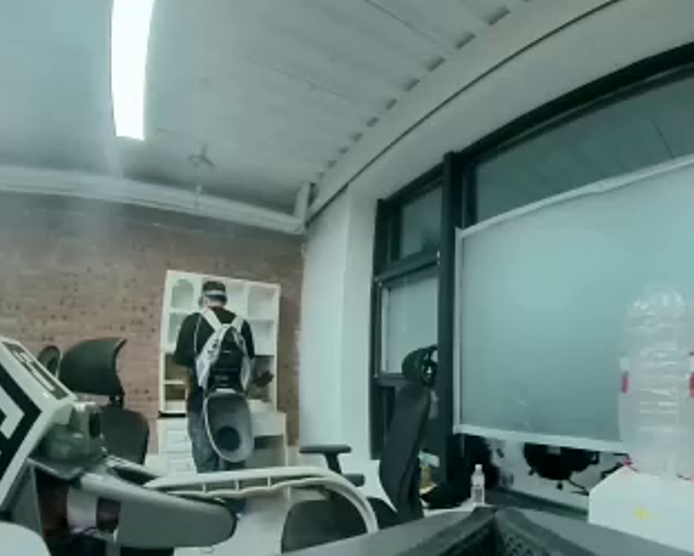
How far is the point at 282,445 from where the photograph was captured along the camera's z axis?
9.551 feet

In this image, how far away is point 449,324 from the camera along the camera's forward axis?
196.5cm

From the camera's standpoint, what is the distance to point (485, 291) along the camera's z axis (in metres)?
1.827

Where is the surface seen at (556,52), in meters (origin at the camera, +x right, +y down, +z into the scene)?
(0.846, -1.121, 1.274)

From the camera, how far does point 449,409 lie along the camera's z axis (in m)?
1.838

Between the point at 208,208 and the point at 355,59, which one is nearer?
the point at 355,59

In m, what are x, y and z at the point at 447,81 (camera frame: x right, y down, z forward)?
(0.490, -1.166, 1.855)

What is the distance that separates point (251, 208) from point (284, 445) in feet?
6.910

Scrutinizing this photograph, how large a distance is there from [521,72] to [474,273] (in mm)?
1141

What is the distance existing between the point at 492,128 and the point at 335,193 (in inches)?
63.43

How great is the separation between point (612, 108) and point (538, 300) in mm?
1080

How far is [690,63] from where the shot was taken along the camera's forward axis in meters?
0.905

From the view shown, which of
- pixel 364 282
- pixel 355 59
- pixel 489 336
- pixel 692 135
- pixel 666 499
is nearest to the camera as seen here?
pixel 666 499

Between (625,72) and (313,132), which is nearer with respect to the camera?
(625,72)

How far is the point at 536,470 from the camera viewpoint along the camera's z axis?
4.552 ft

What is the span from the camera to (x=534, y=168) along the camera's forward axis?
66.57 inches

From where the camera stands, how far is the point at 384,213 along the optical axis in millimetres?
3049

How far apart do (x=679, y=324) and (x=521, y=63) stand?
1513 mm

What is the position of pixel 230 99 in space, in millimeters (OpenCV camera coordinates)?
(-859, -1218, 2438)

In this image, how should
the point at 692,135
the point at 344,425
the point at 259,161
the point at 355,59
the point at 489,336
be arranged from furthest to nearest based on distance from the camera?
1. the point at 259,161
2. the point at 344,425
3. the point at 355,59
4. the point at 489,336
5. the point at 692,135

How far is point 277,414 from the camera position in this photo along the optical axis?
295.4cm

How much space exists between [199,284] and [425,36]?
8.649 feet

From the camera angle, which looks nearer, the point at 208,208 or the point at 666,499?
the point at 666,499
